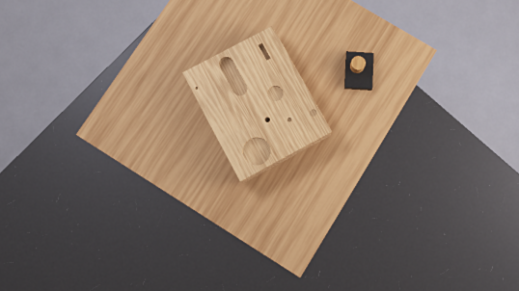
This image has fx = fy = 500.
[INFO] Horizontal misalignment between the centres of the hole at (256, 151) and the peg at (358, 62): 218 mm
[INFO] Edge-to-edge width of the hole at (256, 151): 43 mm
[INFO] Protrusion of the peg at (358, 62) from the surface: 20 mm
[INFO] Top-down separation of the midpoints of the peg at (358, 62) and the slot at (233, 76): 202 mm
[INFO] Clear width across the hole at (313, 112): 11 mm
